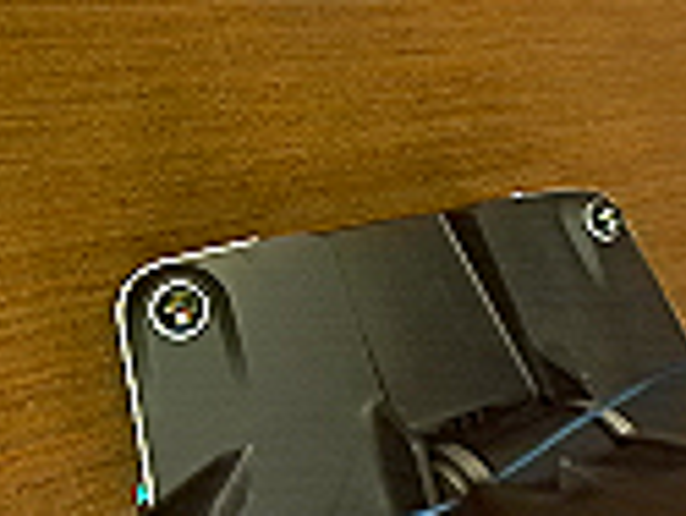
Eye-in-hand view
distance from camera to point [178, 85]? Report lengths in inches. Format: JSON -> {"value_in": 32.7}
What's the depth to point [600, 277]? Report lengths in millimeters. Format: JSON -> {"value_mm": 639}
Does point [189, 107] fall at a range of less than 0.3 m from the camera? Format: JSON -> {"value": false}
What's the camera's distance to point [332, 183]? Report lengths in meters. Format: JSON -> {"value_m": 0.859}
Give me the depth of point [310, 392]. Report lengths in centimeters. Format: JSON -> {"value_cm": 47.4}
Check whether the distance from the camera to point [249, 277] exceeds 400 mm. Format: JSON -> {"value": true}
